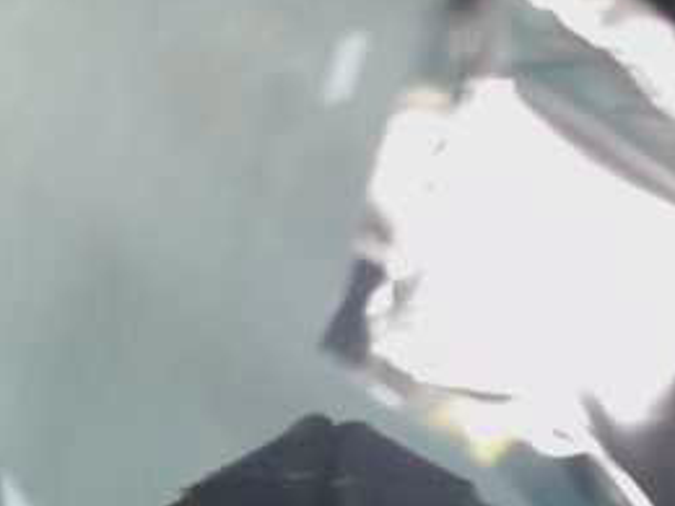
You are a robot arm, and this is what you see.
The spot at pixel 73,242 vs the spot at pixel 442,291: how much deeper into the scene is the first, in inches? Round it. 5 inches
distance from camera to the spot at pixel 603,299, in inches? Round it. 14 inches
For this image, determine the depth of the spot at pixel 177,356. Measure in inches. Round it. 19 inches
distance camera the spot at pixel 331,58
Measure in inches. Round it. 17 inches
